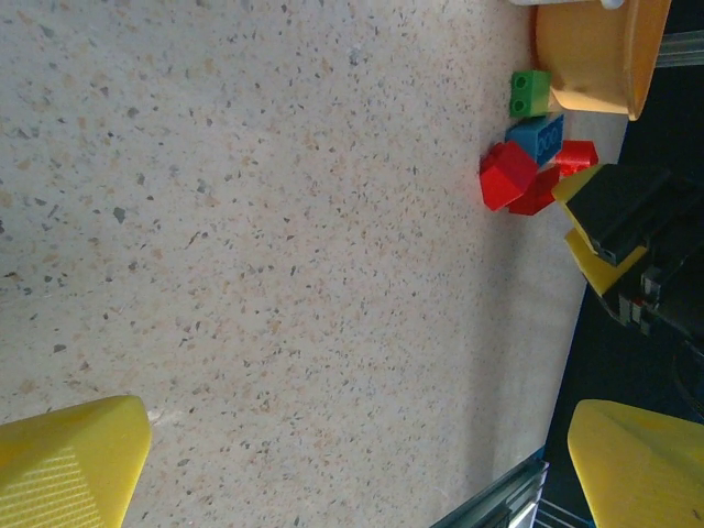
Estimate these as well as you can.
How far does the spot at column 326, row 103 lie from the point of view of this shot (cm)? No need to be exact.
~17 centimetres.
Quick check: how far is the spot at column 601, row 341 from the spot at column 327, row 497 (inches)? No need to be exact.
~25 inches.
